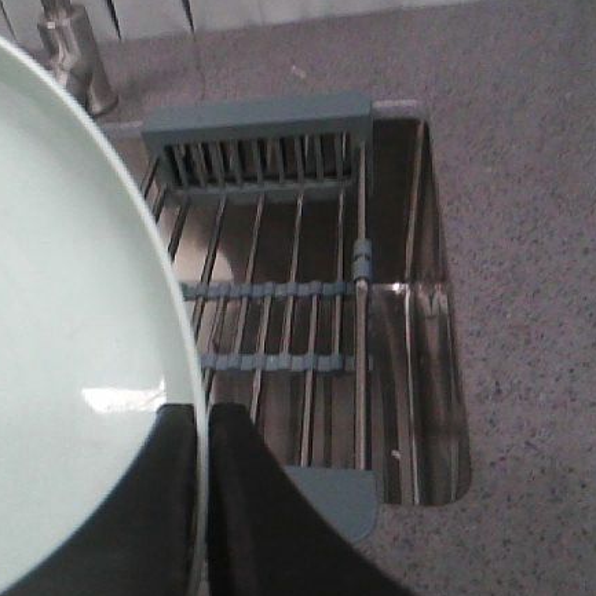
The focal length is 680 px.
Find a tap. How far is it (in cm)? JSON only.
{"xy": [65, 28], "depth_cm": 56.5}
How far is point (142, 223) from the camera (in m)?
0.14
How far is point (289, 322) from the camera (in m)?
0.44
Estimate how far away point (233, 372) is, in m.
0.44
